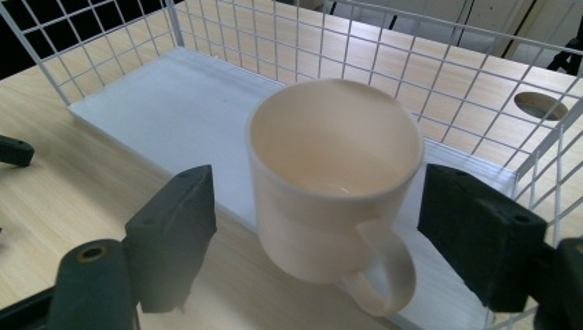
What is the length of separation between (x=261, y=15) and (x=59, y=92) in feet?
1.02

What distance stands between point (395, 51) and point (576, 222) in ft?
0.89

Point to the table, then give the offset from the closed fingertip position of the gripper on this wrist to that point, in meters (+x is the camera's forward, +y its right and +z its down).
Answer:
[43,186], offset (0.143, -0.222, 0.012)

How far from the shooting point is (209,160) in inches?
9.81

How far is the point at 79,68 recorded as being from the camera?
382mm

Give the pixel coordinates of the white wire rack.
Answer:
(385,47)

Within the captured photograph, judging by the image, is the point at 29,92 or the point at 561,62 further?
the point at 561,62

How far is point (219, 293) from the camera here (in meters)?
0.19

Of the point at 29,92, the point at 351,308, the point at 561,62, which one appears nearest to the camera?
the point at 351,308

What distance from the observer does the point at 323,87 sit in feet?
0.53

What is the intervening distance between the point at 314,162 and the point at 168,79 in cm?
23.5

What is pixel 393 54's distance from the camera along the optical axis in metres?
0.39

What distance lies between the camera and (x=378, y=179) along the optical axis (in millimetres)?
166

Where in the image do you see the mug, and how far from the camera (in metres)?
(333, 180), 0.186 metres

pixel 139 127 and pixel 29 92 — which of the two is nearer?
pixel 139 127

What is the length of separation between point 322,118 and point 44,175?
25.7cm

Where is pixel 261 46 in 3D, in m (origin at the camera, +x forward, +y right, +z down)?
(0.410, -0.040, -0.163)

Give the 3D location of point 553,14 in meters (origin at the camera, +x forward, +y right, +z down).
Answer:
(1.290, 1.137, -0.651)

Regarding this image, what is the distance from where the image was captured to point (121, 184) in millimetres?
255

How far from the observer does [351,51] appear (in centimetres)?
39.8
